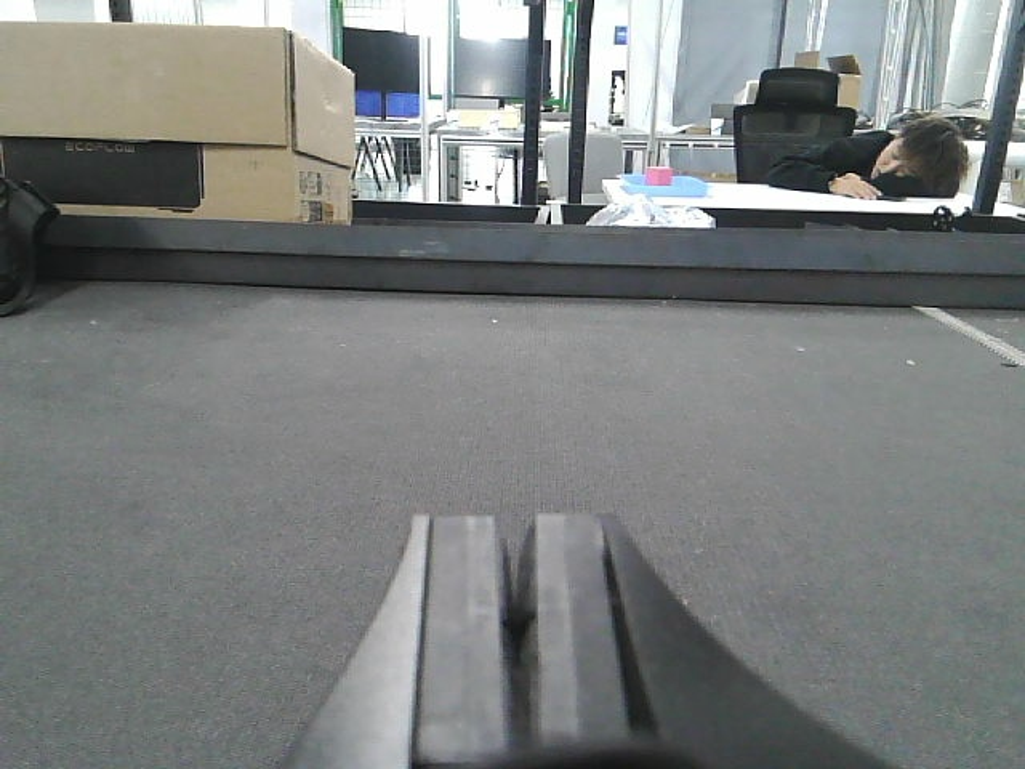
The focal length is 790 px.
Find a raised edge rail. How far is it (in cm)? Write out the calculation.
Position in the image: (513, 258)
Endpoints: (533, 294), (535, 226)
Apparent size = √((535 − 533)² + (294 − 226)²) = 68 px
True size ≈ 7.9 cm
Depth = focal length × true size ÷ apparent size = 790 × 7.9 ÷ 68 = 91.8 cm
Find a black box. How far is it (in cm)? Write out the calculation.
Position in the image: (101, 175)
Endpoints: (100, 203), (102, 139)
Apparent size = √((102 − 100)² + (203 − 139)²) = 64 px
True size ≈ 7.3 cm
Depth = focal length × true size ÷ apparent size = 790 × 7.3 ÷ 64 = 90.1 cm
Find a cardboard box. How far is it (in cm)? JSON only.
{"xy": [162, 96], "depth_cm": 89.7}
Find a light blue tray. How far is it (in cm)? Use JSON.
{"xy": [681, 188], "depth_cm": 215.3}
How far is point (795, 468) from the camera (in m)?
0.52
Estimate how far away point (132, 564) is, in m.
0.40
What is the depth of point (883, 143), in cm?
225.3
